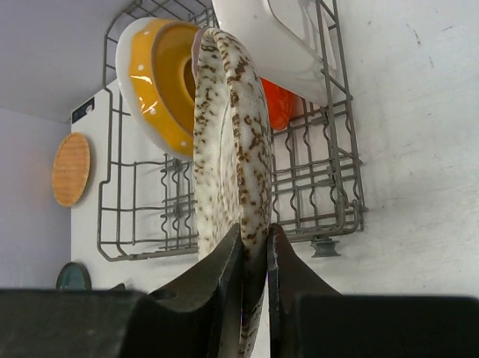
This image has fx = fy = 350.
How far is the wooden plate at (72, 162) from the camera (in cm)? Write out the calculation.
Physical size ≈ 17.8 cm
Edges: (65, 206), (77, 133)
Size in pixels = √((77 − 65)² + (206 − 133)²) = 74 px
Distance from the camera = focal length × physical size / size in pixels = 350 × 17.8 / 74 = 84.2 cm
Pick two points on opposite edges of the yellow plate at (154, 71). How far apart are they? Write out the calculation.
Physical size ≈ 15.2 cm
Edges: (153, 141), (157, 18)
Size in pixels = √((157 − 153)² + (141 − 18)²) = 123 px
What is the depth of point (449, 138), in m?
0.368
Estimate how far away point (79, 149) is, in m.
0.811
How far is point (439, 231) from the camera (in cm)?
36.3
